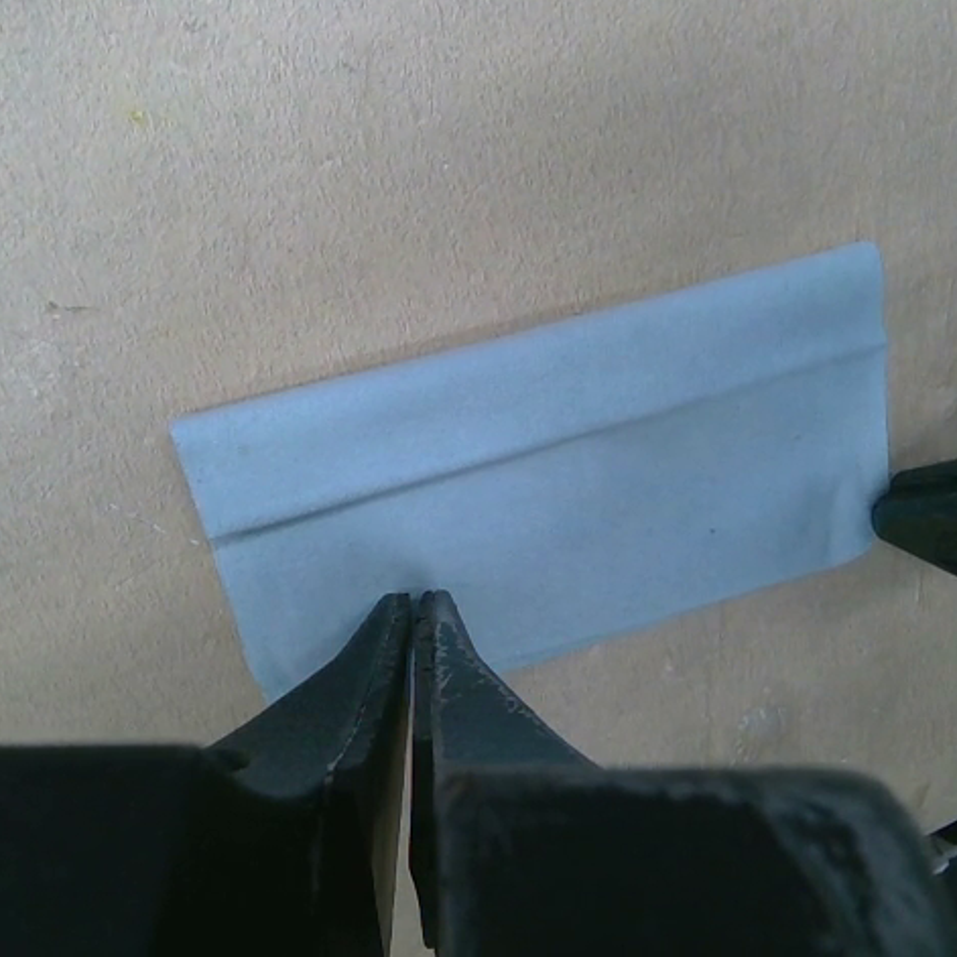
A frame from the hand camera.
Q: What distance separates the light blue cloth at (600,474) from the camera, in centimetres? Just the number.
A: 15.6
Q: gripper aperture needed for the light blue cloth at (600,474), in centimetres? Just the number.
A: 6.5
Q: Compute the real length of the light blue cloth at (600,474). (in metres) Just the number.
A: 0.140
